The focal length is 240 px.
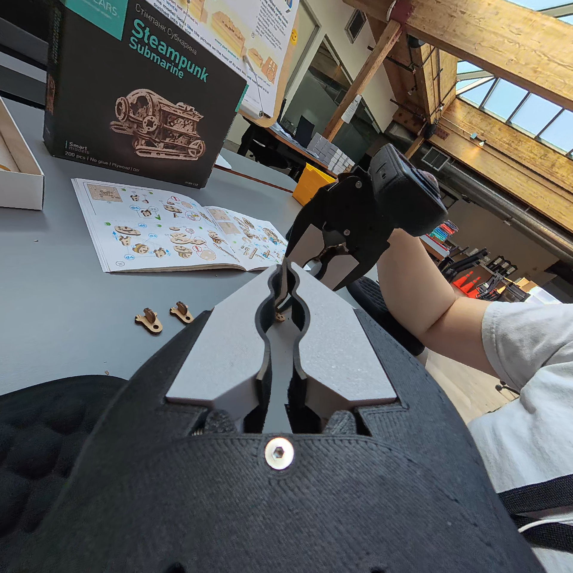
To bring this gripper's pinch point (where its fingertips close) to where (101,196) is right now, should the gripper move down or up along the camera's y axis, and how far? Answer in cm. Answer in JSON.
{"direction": "up", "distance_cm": 8.1}

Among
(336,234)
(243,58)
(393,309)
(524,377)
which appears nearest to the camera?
(336,234)

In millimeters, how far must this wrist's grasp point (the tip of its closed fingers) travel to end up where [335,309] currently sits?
65

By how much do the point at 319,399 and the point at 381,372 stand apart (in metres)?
0.020

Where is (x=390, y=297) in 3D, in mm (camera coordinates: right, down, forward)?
(172, 18, 398)

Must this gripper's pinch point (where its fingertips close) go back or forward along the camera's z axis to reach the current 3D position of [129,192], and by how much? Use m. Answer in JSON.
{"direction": "forward", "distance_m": 0.127}

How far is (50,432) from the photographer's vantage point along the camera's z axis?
0.104m

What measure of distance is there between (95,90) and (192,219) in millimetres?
148

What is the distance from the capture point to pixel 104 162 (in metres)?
0.295

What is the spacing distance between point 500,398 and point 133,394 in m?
3.789

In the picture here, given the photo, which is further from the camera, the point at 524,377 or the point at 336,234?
the point at 524,377

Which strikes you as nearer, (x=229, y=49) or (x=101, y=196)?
(x=101, y=196)

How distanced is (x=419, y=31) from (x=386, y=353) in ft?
18.414

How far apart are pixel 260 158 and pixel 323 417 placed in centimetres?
331.7

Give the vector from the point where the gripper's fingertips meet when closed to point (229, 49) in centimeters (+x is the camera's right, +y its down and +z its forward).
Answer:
(-10.1, -41.0, 27.7)

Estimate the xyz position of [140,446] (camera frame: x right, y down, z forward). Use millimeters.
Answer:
(-34, 37, 55)

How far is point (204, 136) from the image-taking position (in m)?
0.347

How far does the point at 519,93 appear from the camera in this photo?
16.277 ft

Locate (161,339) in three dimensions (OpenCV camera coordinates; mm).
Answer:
(-95, 40, 182)

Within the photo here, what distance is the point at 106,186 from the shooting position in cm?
26.9

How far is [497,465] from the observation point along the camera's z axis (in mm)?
217

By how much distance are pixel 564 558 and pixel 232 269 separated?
342 mm

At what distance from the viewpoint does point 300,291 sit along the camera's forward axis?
0.107 metres

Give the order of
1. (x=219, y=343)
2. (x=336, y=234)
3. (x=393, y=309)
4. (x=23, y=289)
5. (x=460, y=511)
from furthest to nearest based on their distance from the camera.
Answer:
(x=393, y=309) → (x=336, y=234) → (x=23, y=289) → (x=219, y=343) → (x=460, y=511)

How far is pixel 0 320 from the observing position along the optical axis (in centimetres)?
13.6

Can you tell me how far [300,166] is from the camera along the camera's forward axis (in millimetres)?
3137

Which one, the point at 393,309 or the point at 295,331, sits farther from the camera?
the point at 393,309
